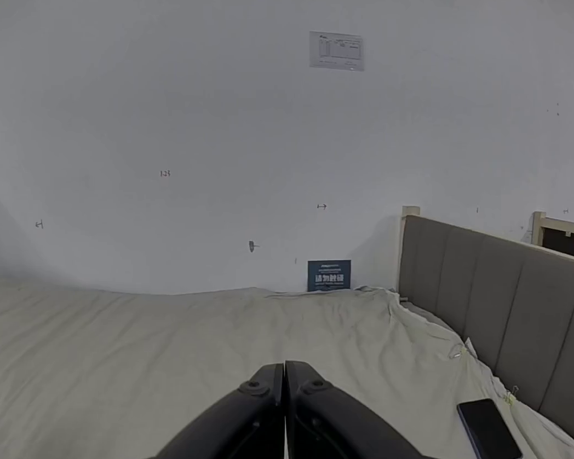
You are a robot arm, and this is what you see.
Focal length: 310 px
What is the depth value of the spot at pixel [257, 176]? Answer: Looks like 46.0 in.
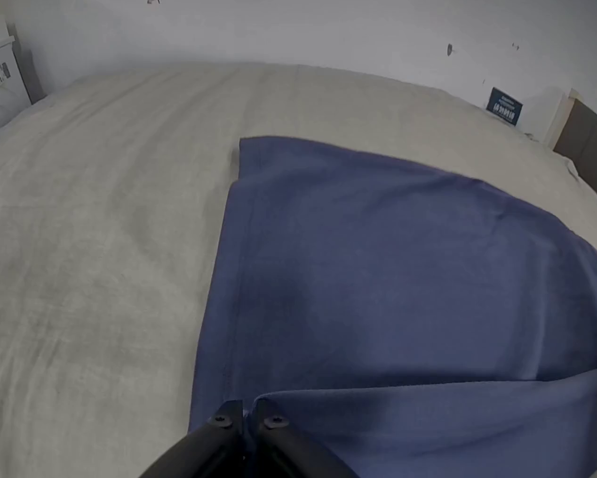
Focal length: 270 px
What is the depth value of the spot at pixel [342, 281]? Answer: Looks like 6.6 in.
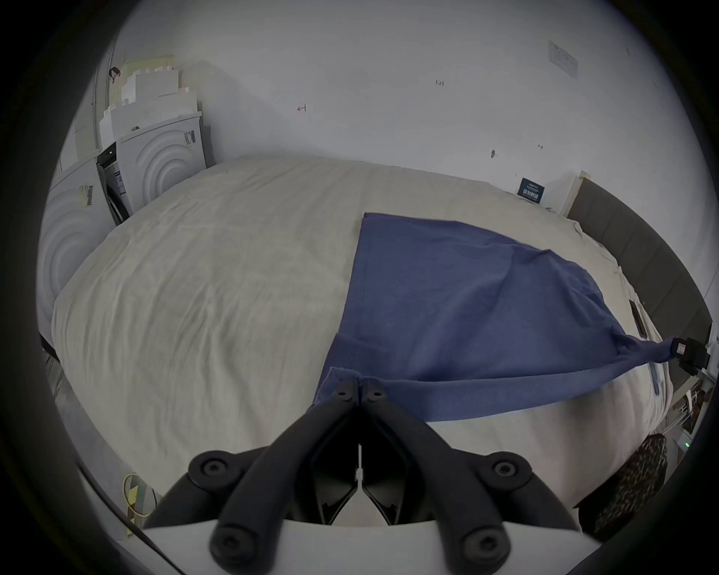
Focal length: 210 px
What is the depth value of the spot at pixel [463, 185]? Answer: Looks like 29.8 in.
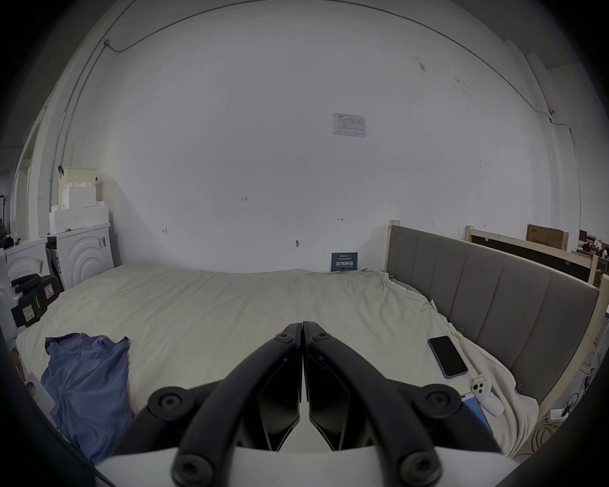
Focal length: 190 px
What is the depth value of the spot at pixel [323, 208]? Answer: Looks like 45.6 in.
